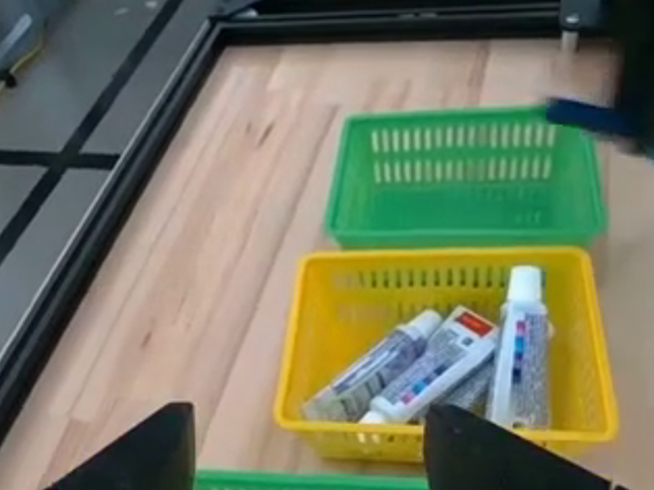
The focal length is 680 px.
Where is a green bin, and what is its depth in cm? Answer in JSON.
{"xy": [451, 177], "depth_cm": 46.5}
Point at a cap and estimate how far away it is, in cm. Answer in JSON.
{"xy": [526, 275], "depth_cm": 34.8}
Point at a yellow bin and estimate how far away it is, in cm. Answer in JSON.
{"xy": [364, 291], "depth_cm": 39.3}
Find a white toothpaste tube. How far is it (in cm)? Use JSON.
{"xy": [337, 405], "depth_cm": 35.4}
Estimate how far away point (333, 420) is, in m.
0.35
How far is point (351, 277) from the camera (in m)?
0.39
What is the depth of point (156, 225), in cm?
51.6
